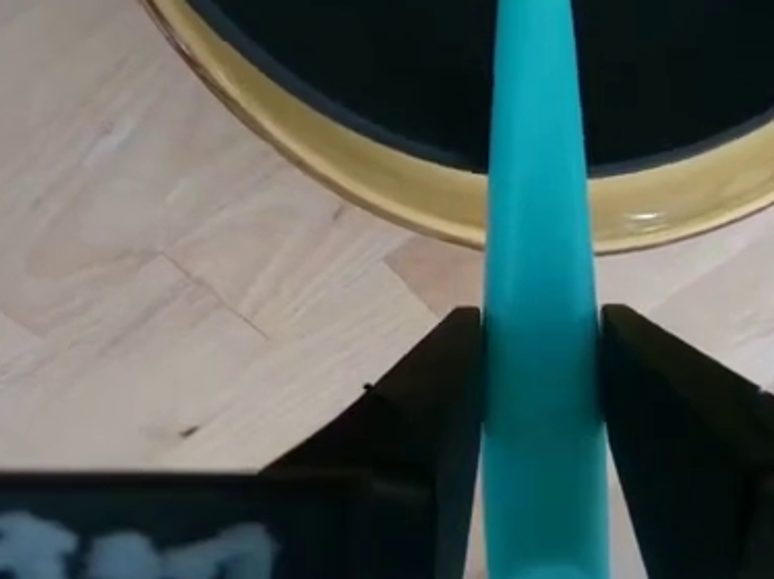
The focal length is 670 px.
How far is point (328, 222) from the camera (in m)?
0.203
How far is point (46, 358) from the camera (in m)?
0.199
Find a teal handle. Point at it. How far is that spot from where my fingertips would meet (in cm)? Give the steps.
Where the fingertips would meet: at (538, 332), depth: about 10.9 cm
Teal handle: at (543, 474), depth: about 8.8 cm
Forward = object depth - fingertip depth = 8.8 - 10.9 = -2.1 cm
Right of the fingertips: about -0.1 cm
Down from the fingertips: about 1.5 cm
Straight-line distance = sqrt(forward^2 + right^2 + down^2) = sqrt((-2.1)^2 + (-0.1)^2 + 1.5^2) = 2.6 cm
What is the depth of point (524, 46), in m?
0.106
